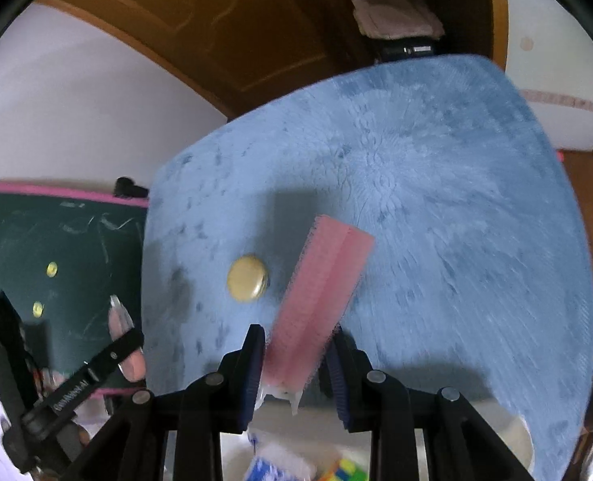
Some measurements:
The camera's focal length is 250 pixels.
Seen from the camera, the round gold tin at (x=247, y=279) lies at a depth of 25.0 cm.
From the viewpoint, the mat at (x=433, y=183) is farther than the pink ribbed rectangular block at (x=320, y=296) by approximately 9.9 cm.
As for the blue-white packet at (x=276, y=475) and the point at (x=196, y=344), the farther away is the point at (x=196, y=344).
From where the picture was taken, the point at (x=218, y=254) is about 29.8 cm away.
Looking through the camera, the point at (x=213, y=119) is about 120.7 cm away.
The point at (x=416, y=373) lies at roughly 16.7 cm from the camera.
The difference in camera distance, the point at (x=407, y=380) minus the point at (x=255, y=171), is -13.3 cm.
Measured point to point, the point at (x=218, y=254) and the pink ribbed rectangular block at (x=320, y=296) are 22.6 cm apart.
